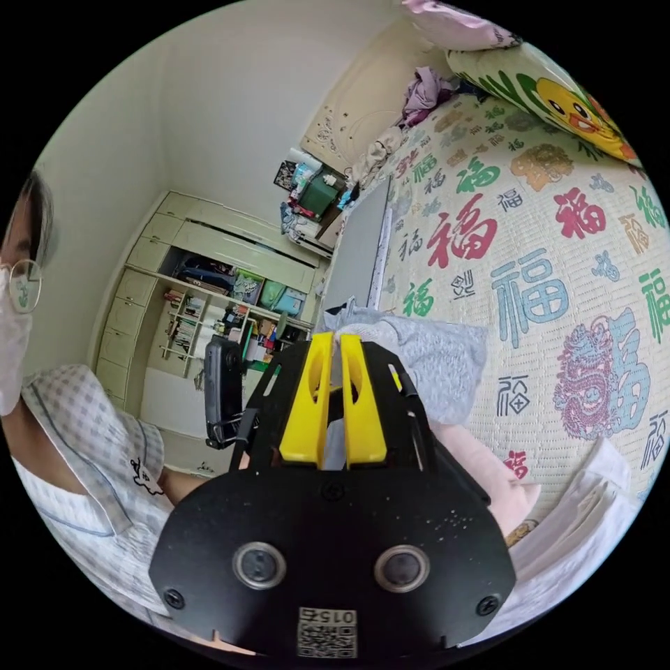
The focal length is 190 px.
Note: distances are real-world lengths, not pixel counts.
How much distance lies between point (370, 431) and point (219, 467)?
2.754m

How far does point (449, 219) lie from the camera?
396 mm

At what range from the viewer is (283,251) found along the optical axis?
234.2cm

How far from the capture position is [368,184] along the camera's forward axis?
1019 millimetres

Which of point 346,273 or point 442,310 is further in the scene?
point 346,273

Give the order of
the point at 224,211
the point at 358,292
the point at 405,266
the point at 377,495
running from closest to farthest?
1. the point at 377,495
2. the point at 405,266
3. the point at 358,292
4. the point at 224,211

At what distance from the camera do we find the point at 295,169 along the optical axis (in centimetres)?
128.8

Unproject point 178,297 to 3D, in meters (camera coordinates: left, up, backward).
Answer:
(2.103, 0.568, -2.057)

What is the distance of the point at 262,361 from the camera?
8.186ft

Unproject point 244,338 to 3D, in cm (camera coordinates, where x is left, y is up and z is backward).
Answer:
(114.8, 3.2, -227.2)

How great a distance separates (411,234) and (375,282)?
0.629 feet

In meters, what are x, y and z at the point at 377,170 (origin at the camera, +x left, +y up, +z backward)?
(-0.253, 1.055, -0.932)

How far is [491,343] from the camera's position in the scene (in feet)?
0.855

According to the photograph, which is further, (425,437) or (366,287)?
(366,287)

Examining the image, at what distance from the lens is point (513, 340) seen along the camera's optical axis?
0.228m

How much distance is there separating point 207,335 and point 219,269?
0.884 meters

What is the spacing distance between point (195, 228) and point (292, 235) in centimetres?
135.3

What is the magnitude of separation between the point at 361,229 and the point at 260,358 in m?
2.122

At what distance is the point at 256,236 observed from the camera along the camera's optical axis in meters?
2.184

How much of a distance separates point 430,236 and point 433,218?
0.228 ft

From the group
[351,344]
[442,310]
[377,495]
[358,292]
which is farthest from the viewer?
[358,292]

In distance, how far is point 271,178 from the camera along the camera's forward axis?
5.242 feet
